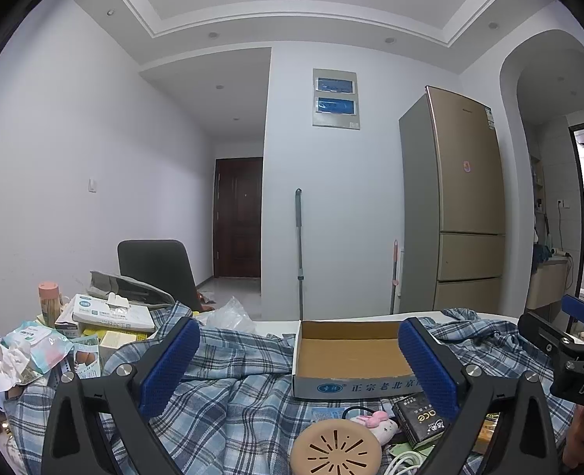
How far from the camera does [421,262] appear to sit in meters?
1.226

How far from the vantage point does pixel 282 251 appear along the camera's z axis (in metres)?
1.503

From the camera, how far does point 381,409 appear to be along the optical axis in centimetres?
22.7

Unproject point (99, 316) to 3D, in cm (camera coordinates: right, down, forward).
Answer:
(-34.1, 13.3, 30.3)

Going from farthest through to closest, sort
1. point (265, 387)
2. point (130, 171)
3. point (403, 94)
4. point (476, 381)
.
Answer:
point (130, 171) > point (403, 94) > point (265, 387) > point (476, 381)

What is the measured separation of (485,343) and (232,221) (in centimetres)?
408.2

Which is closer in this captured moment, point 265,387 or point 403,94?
point 265,387

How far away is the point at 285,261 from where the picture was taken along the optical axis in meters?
1.503

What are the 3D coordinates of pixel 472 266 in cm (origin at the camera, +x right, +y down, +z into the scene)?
(95.6, 14.0, 99.7)

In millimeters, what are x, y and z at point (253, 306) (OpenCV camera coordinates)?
(-472, 822, 2771)

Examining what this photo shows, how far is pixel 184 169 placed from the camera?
9.478 ft

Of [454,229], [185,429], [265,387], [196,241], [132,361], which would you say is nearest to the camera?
[185,429]

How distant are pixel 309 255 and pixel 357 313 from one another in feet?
1.684

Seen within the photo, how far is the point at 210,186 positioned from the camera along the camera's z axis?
13.042 ft

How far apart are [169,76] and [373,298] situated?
2.640m

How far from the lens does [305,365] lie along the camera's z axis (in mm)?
342

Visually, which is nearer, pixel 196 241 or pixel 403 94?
pixel 403 94

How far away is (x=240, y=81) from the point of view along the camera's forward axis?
202.8 centimetres

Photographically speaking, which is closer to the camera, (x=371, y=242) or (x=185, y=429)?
(x=185, y=429)

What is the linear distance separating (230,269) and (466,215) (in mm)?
3798

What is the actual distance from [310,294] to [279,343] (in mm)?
1122

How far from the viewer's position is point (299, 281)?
1.500 meters

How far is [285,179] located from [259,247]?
8.912 feet
